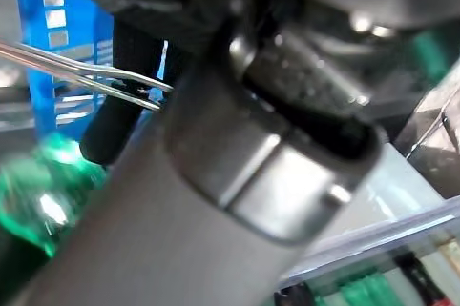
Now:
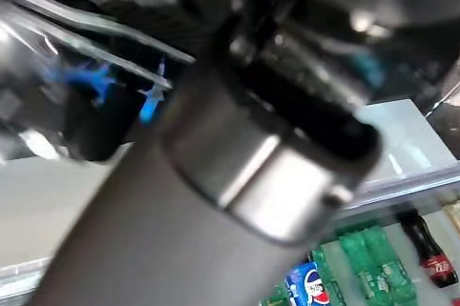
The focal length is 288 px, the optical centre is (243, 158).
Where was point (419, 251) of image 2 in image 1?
[422, 296]
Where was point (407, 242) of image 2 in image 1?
[410, 288]
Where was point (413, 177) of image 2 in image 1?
[405, 220]
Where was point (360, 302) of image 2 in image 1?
out of view
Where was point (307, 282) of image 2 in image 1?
out of view
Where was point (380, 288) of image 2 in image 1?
out of view
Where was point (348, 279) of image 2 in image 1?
out of view
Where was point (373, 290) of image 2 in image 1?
out of view
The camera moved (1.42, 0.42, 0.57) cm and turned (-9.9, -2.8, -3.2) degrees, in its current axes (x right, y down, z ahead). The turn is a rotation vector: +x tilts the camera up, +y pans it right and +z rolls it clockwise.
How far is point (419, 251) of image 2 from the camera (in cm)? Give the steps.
Same point in image 1: (422, 296)
Lens distortion: small
With the camera's turn undone = (422, 296) rotated by (9.9, 2.8, 3.2) degrees = (423, 252)
Disparity in x = 423 - 419 = 4 px, too small to triangulate
Depth by eye ≈ 73.4 cm
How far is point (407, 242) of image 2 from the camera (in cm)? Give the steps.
Same point in image 1: (410, 288)
Lens distortion: small
With the camera's turn undone = (410, 288) rotated by (9.9, 2.8, 3.2) degrees = (412, 244)
Disparity in x = 412 - 407 = 5 px, too small to triangulate
Depth by eye ≈ 74.7 cm
